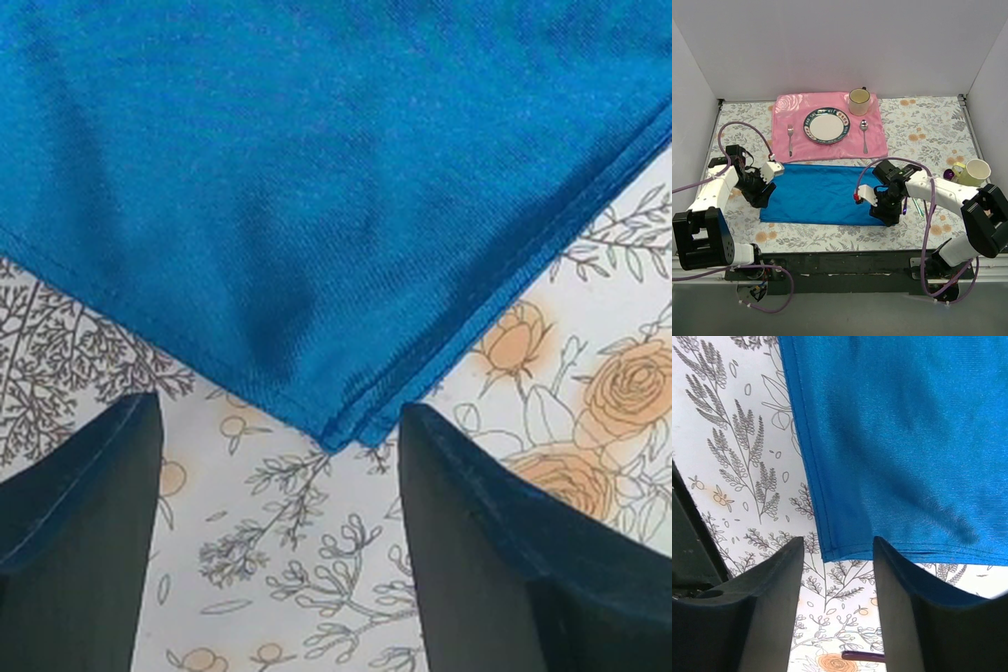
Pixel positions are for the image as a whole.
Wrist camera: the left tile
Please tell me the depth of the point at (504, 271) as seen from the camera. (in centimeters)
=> ~20.3 cm
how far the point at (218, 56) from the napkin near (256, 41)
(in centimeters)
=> ~0.8 cm
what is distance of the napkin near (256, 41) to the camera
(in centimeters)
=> ~17.0 cm
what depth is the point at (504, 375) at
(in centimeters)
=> ~22.0 cm
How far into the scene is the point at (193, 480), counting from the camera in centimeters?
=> ~21.9 cm
